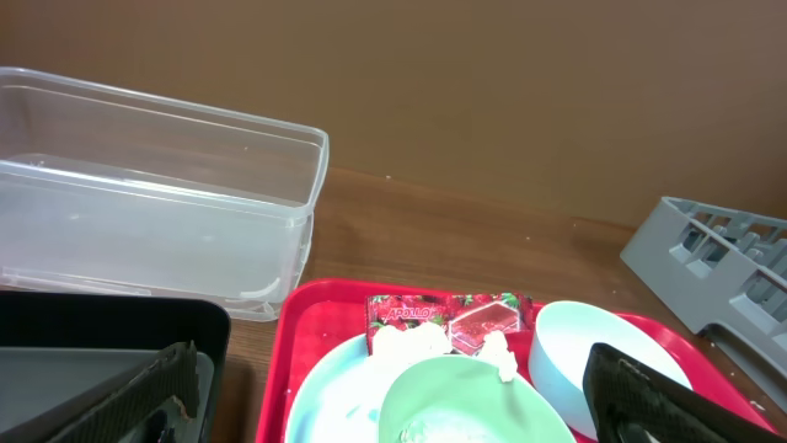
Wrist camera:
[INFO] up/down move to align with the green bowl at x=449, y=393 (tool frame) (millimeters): 147 down
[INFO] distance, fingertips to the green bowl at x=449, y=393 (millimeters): 193
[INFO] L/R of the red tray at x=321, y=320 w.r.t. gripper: left
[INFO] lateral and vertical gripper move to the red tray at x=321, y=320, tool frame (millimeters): 60 left, 149 down
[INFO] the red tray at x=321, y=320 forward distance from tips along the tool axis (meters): 0.193
